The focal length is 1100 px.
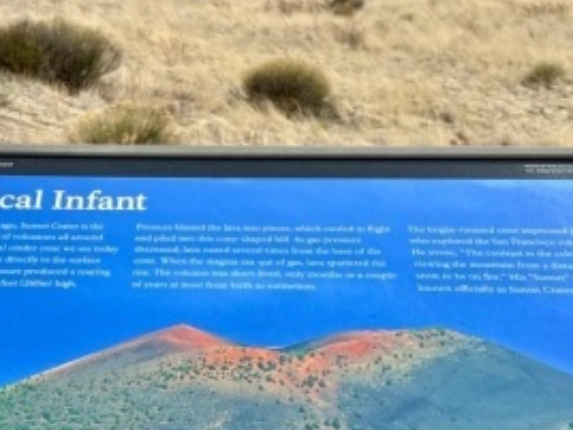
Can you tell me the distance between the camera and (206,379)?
253cm

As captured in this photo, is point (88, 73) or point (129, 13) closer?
point (88, 73)

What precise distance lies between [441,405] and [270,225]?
68 centimetres

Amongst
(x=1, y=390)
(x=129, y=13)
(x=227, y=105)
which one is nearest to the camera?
(x=1, y=390)

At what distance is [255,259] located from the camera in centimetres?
281

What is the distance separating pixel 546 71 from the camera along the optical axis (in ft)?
51.9

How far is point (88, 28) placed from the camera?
15027 mm

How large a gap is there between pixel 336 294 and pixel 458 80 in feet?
44.2

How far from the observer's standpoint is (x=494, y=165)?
10.2ft

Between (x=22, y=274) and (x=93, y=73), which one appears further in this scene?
(x=93, y=73)

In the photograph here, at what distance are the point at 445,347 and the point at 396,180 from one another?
603 mm

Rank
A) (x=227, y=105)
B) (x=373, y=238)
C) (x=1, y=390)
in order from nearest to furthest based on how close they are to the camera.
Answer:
(x=1, y=390)
(x=373, y=238)
(x=227, y=105)

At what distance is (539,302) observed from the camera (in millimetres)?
2732

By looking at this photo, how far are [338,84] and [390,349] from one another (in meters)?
11.7

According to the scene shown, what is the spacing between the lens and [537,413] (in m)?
2.49

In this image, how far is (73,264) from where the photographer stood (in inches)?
108

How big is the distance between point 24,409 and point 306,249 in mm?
852

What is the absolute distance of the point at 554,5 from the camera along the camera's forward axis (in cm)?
2737

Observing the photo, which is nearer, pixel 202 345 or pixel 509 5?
pixel 202 345

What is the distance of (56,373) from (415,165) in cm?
119

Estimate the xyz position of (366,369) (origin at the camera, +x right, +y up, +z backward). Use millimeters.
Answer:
(184, -358, -2584)

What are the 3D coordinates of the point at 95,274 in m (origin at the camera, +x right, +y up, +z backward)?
(-0.48, -0.15, -2.72)

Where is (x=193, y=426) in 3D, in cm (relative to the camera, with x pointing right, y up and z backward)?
(-21, -47, -245)
